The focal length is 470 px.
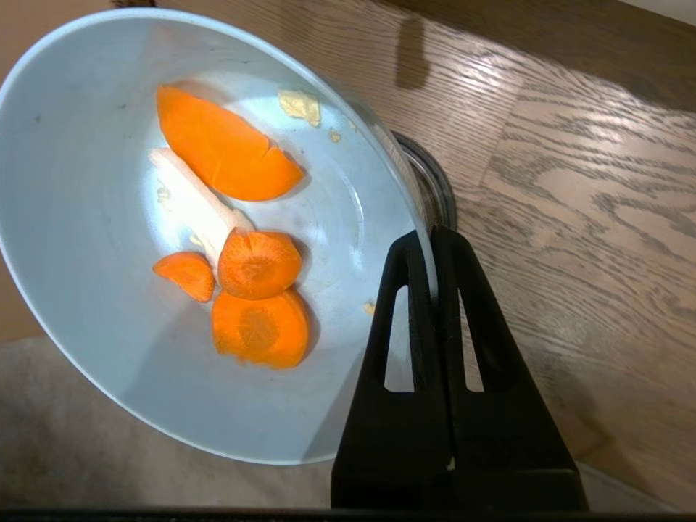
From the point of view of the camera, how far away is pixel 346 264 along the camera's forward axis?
6.24 inches

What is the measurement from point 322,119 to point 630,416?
0.586 m

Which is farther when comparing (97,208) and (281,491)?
(281,491)

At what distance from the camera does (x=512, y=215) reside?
1.785 ft

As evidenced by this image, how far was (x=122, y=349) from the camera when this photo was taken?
157 mm

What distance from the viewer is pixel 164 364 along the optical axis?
161 mm

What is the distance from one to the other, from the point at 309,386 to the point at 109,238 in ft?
0.268

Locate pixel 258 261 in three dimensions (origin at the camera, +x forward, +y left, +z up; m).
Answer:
(0.154, 0.028, 0.000)

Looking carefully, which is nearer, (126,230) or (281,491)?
(126,230)

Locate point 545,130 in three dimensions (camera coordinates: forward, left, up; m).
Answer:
(0.512, -0.224, 0.148)

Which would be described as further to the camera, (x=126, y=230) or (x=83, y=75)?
(x=126, y=230)

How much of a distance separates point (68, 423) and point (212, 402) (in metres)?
0.889

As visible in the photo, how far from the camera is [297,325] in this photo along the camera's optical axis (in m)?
0.160

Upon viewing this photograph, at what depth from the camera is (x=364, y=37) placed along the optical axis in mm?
560

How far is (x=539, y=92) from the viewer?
50.6cm

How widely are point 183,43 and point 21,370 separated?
3.194 ft

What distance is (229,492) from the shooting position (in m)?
0.788

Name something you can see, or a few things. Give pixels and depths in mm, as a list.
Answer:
- pale blue dish [106,238]: 160 mm
